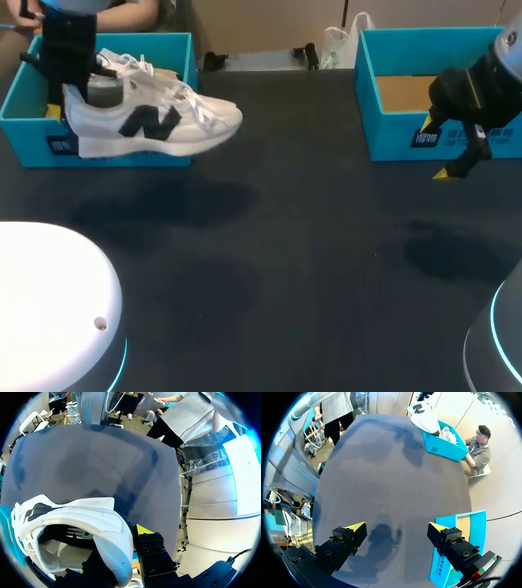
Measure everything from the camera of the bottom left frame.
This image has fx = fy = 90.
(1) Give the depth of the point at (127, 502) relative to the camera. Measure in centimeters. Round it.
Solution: roughly 39 centimeters
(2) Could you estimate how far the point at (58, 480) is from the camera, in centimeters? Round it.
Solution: roughly 30 centimeters
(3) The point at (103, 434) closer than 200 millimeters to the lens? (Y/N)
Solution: N
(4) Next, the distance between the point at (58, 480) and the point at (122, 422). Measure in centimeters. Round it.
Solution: roughly 181 centimeters
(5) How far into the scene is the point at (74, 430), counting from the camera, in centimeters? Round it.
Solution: roughly 34 centimeters
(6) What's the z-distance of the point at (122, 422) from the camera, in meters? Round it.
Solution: roughly 1.40 meters
